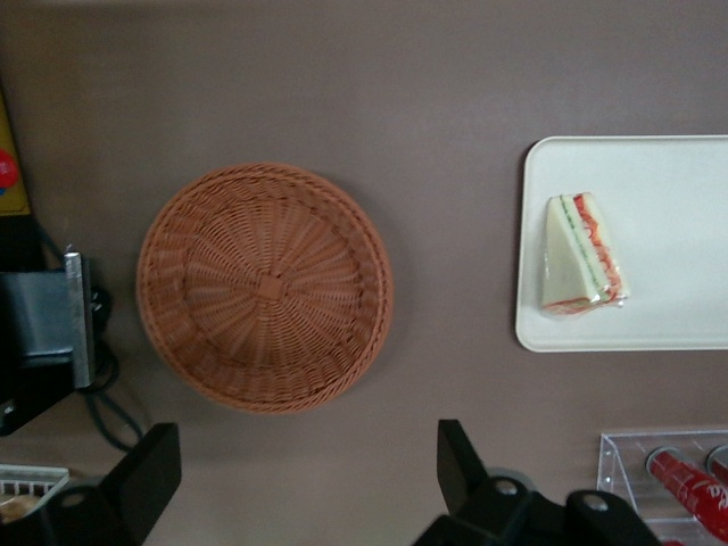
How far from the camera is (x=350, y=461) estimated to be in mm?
607

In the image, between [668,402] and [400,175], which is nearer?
[400,175]

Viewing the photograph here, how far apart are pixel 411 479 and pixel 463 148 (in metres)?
0.447

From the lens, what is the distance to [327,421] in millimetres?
595

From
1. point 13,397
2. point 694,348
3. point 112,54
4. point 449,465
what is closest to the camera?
point 449,465

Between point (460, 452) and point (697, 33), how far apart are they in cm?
60.5

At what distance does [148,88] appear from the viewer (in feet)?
1.671

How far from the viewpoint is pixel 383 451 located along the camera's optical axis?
604mm

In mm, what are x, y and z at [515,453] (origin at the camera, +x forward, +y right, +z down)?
(605, 205, 240)

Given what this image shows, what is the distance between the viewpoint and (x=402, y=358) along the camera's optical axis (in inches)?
22.70

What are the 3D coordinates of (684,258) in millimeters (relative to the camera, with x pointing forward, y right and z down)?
(549, 397, -25)

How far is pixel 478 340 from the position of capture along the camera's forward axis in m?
0.572

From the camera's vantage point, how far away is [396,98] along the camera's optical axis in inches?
20.13

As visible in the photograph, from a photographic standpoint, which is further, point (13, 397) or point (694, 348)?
point (694, 348)

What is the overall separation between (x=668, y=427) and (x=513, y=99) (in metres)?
0.484

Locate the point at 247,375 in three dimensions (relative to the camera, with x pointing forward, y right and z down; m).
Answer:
(0.554, -0.151, 0.122)

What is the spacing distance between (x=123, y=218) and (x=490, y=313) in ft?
1.553

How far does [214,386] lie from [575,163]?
50.9 cm

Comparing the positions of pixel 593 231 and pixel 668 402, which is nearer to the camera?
pixel 593 231

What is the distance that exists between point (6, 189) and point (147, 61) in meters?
0.212

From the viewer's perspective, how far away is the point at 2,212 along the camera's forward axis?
0.499 metres

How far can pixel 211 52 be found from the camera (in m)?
0.502

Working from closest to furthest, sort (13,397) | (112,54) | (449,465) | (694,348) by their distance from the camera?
(449,465) → (13,397) → (112,54) → (694,348)
